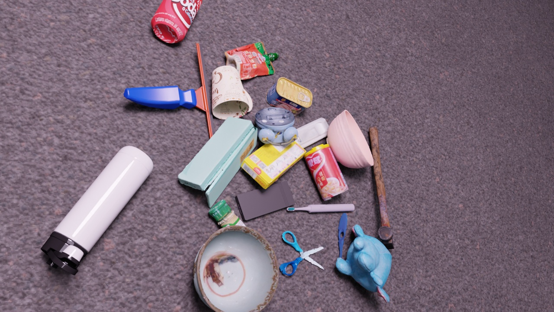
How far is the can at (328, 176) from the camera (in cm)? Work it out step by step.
Edge pixels: (314, 146), (336, 195)
True size parallel to the image plane ≈ 12.7 cm
Size in pixels = √((336 - 314)² + (195 - 146)²) = 54 px
Focal length ≈ 400 px
Distance from the camera = focal length × true size / size in pixels = 400 × 12.7 / 54 = 94.1 cm
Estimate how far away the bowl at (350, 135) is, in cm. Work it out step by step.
Edge pixels: (341, 112), (371, 166)
True size parallel to the image plane ≈ 15.2 cm
Size in pixels = √((371 - 341)² + (166 - 112)²) = 62 px
Distance from the camera = focal length × true size / size in pixels = 400 × 15.2 / 62 = 98.1 cm
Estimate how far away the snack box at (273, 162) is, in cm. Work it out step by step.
Edge pixels: (252, 178), (296, 140)
True size parallel to the image plane ≈ 12.8 cm
Size in pixels = √((296 - 252)² + (178 - 140)²) = 58 px
Distance from the camera = focal length × true size / size in pixels = 400 × 12.8 / 58 = 88.3 cm
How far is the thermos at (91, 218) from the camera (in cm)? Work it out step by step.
Edge pixels: (140, 150), (53, 266)
True size parallel to the image plane ≈ 24.4 cm
Size in pixels = √((140 - 53)² + (266 - 150)²) = 145 px
Distance from the camera = focal length × true size / size in pixels = 400 × 24.4 / 145 = 67.3 cm
